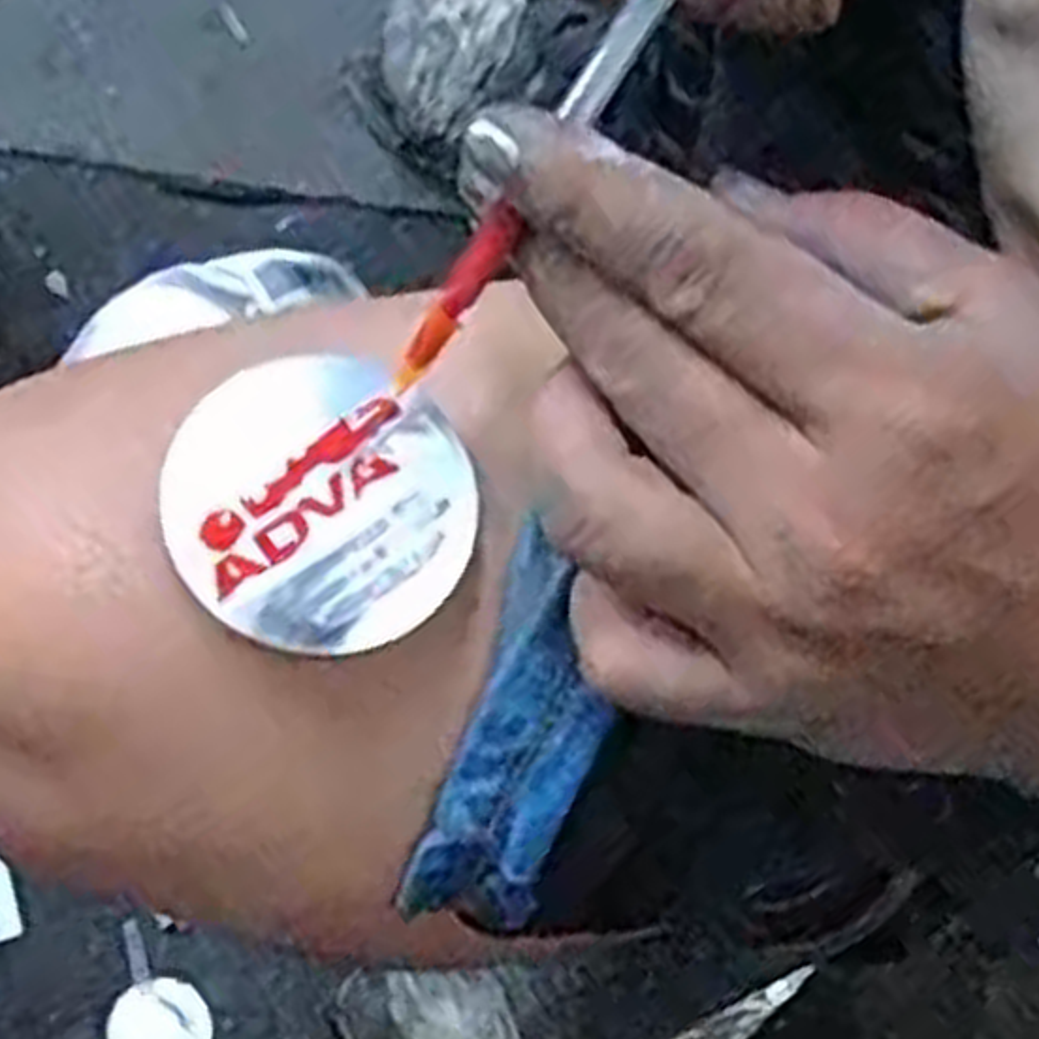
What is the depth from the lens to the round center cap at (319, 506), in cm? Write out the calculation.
Edge pixels: (159, 506), (480, 506)
Real size across the view: about 6.1 cm
Size in the image = 480 - 159 = 321 px
Focal length: about 1500 px
Distance from the camera = focal length * real size / size in the image = 1500 * 6.1 / 321 = 28.5 cm
